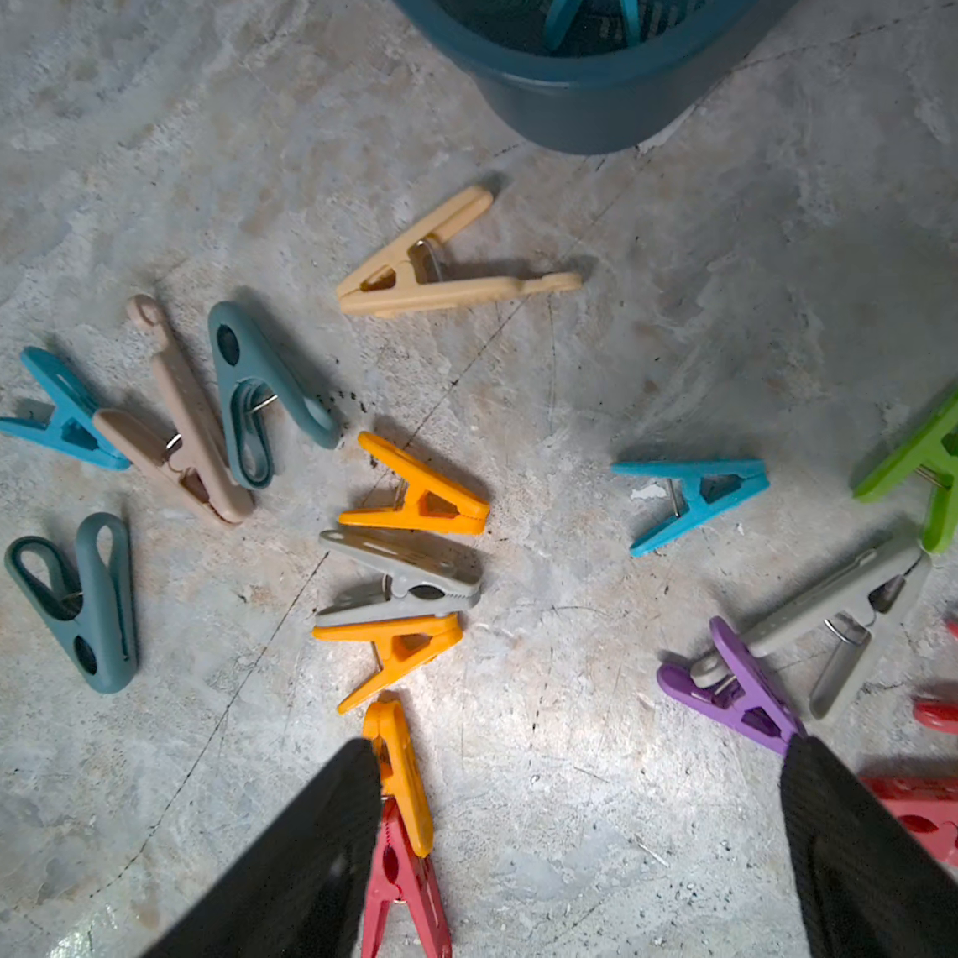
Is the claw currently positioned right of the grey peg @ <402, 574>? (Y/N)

Y

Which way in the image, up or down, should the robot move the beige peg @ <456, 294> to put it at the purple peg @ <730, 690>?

Down

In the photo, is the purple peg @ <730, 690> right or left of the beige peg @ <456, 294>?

Right

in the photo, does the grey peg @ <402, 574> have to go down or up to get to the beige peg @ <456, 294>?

Up

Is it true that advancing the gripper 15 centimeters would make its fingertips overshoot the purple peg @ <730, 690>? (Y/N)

Y

